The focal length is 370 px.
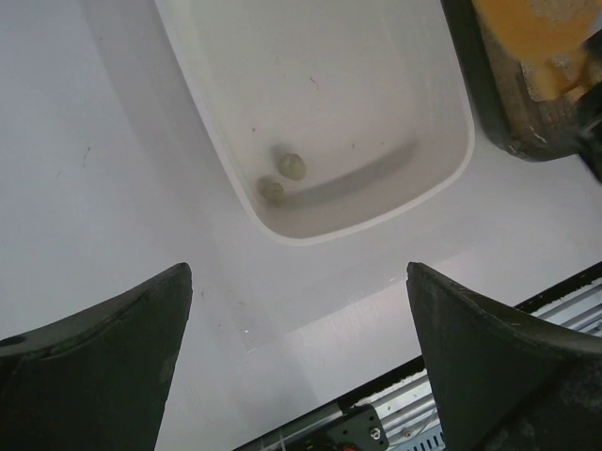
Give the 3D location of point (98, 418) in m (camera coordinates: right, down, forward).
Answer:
(-0.046, 0.043, 0.081)

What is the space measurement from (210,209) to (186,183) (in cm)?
4.0

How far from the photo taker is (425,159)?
1.543ft

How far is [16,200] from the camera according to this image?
15.79 inches

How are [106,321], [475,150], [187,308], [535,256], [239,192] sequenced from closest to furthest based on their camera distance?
[106,321] → [187,308] → [239,192] → [475,150] → [535,256]

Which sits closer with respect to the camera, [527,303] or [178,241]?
[178,241]

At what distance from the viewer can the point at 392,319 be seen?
0.498 meters

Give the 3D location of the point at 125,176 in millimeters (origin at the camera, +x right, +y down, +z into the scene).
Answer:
(-206, -58, 420)

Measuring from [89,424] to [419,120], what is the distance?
47.2cm

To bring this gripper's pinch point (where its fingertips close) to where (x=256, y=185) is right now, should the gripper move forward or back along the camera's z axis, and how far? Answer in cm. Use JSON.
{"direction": "forward", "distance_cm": 29.3}

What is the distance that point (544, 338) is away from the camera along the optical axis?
0.071 meters

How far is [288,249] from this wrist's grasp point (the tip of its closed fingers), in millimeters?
314

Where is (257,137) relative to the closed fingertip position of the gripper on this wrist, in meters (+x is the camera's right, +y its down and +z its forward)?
(-0.054, -0.125, 0.290)

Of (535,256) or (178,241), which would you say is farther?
(535,256)

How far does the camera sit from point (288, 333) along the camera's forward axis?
1.547 ft

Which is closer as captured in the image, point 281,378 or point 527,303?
point 281,378

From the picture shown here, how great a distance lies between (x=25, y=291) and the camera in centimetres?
41.0

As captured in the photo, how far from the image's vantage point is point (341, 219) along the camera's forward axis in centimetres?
43.2

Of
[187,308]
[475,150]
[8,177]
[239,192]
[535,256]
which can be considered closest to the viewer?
[187,308]

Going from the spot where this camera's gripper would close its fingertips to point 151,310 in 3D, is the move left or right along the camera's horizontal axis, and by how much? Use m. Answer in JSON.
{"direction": "left", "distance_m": 0.043}

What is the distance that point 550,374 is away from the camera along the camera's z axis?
0.064 meters

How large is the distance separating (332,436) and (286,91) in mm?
452

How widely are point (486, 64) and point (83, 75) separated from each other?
1.510 ft

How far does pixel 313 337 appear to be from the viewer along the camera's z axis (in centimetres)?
47.9

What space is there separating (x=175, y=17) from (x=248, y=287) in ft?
1.068

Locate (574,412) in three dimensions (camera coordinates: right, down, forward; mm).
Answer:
(45, 31, 61)

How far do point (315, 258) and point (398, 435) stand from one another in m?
0.283
